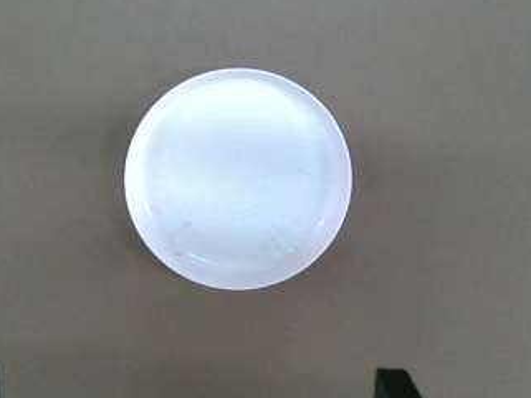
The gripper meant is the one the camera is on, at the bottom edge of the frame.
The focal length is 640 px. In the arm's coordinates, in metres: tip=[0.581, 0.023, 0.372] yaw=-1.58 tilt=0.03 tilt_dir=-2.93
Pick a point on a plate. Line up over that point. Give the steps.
Plate: at (237, 164)
Spot straight below the gripper: (215, 158)
Offset right in the picture ≈ 0.018 m
Offset up in the picture ≈ -0.005 m
Picture right, in the arm's axes = (cos(yaw), sin(yaw)) = (cos(-1.58), sin(-1.58)) = (-0.009, -1.000)
Picture up, in the arm's axes = (-sin(yaw), cos(yaw)) = (1.000, -0.009)
Move = offset right * picture right + offset up * picture up = 0.018 * (-0.009, -1.000) + (-0.005) * (1.000, -0.009) = (-0.005, -0.018) m
Goal = tip + move = (0.581, 0.023) + (-0.005, -0.018) = (0.576, 0.005) m
Distance to move = sqrt((-0.005)^2 + (-0.018)^2) = 0.019 m
Lined up before the move (within 0.02 m)? 0.019 < 0.02, so yes
